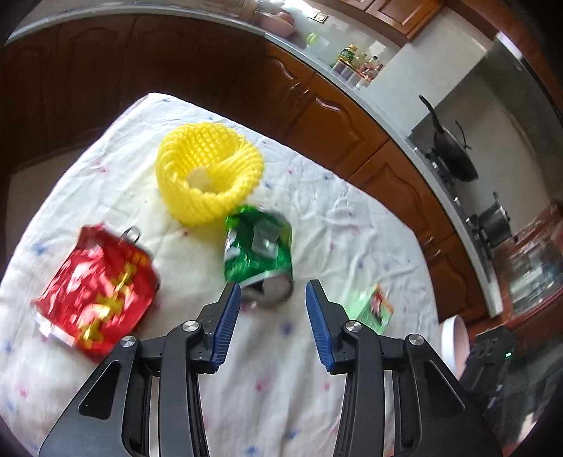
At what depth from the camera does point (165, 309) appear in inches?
5.62

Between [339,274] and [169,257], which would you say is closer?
[169,257]

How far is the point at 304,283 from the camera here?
0.731ft

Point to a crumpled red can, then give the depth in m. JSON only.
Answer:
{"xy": [98, 284], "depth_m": 0.103}

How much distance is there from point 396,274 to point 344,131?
685mm

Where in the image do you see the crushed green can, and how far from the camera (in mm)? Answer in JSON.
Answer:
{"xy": [258, 246], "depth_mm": 182}

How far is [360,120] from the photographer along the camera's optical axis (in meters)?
0.738

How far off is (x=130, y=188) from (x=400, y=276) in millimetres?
417

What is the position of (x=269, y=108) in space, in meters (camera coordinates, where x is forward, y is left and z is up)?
(0.997, 0.006, 0.630)

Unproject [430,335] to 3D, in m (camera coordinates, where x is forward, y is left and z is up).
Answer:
(0.299, -0.309, -0.203)

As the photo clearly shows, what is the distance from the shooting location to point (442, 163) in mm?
742

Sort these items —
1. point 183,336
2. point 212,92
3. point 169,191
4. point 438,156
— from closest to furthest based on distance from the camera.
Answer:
1. point 183,336
2. point 169,191
3. point 438,156
4. point 212,92

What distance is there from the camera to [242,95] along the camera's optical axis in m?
1.064

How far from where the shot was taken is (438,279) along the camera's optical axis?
703 mm

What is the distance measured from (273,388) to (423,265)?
0.426 m

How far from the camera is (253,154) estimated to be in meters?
0.197

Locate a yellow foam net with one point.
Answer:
(207, 172)

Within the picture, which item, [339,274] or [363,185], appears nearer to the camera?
[339,274]

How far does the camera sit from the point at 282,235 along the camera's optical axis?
0.200 meters

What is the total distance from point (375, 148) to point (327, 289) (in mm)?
729
